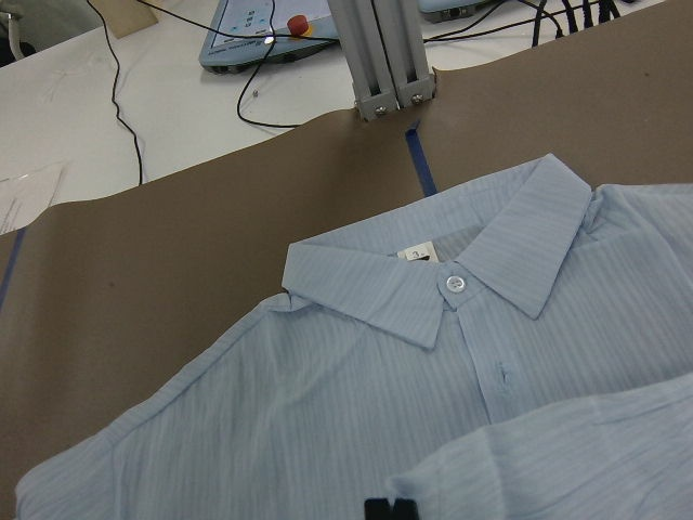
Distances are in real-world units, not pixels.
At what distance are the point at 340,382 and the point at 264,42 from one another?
22.92 inches

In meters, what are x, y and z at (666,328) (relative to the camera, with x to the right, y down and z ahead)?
(0.177, 0.039, 0.277)

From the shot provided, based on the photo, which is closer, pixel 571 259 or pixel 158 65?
pixel 571 259

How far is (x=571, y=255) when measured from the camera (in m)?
0.320

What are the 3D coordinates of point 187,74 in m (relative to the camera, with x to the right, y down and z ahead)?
(-0.260, -0.299, 0.813)

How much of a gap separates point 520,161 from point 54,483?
39.5 cm

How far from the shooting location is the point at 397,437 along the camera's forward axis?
0.285 m

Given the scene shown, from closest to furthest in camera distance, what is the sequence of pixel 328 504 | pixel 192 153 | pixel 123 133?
pixel 328 504
pixel 192 153
pixel 123 133

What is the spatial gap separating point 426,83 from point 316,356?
245mm

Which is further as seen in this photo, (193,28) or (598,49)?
(193,28)

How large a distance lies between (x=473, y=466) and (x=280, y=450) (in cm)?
13.1

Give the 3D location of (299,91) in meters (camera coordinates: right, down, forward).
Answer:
(-0.068, -0.232, 0.698)

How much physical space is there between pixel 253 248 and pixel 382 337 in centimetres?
13.9

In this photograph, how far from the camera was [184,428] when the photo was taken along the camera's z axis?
12.94 inches

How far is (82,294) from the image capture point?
1.415 ft

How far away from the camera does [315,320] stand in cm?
34.9

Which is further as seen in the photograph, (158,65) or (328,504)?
(158,65)

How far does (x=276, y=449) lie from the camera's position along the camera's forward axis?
30.2cm

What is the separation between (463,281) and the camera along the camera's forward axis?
331mm

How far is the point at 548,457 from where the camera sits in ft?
0.710

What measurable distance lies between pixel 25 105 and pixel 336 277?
866 mm

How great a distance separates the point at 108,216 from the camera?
0.483m

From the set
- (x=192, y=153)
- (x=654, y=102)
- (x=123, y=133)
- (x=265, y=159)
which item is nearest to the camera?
(x=654, y=102)
